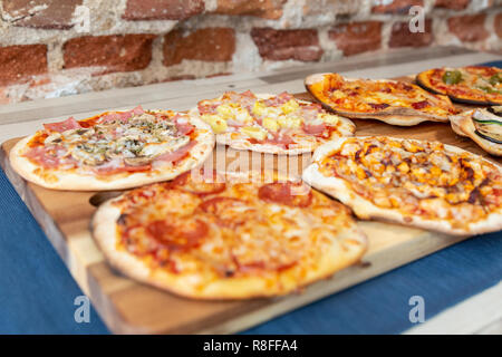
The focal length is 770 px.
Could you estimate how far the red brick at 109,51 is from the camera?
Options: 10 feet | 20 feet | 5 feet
5 feet
